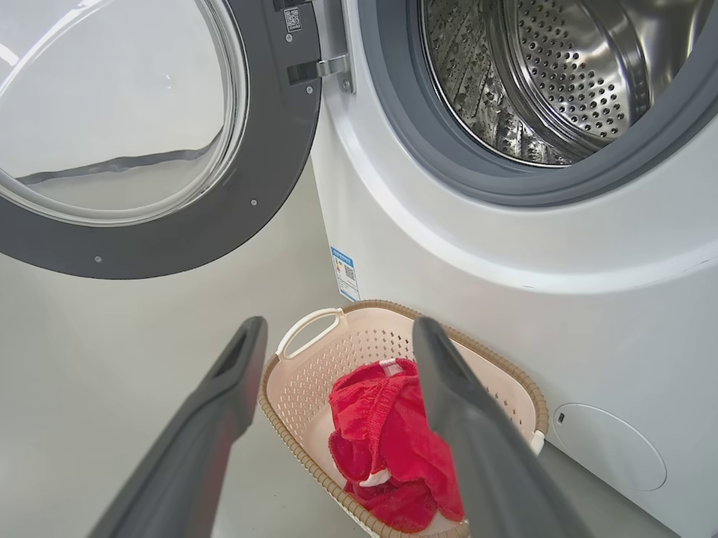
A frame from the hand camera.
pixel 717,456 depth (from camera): 11.2in.
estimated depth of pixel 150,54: 12.9in.
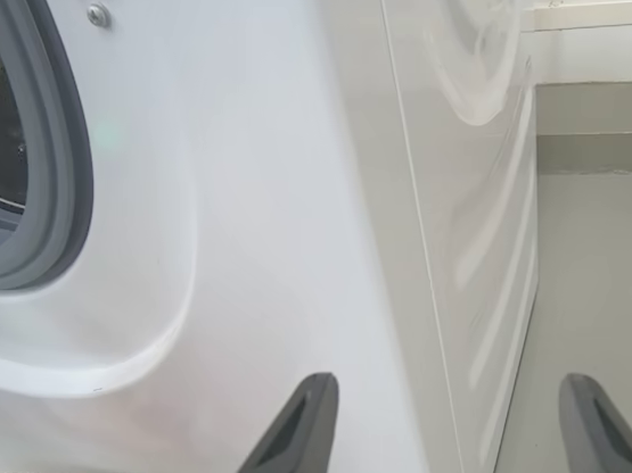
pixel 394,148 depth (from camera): 9.0in.
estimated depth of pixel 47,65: 10.1in.
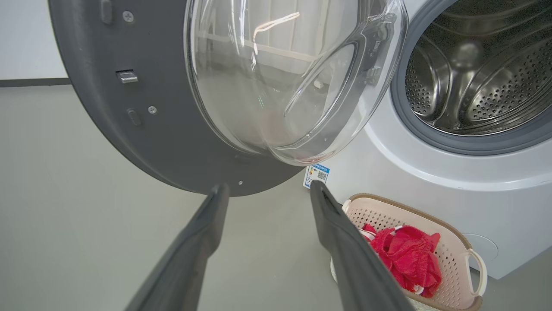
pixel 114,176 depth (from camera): 26.8in.
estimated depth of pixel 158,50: 6.5in.
